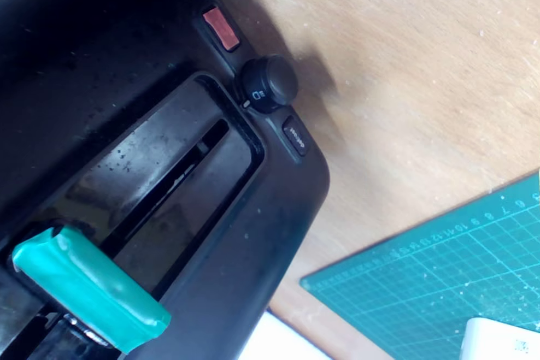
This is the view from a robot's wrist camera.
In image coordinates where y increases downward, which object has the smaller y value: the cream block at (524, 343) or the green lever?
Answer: the green lever
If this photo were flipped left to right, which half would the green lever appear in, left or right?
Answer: right
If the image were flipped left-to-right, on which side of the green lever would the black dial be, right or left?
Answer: left
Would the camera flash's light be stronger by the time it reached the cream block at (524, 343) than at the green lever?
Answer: no
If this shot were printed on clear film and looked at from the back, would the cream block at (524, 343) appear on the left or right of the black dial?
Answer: left
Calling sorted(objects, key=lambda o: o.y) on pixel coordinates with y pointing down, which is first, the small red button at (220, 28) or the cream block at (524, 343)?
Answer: the small red button
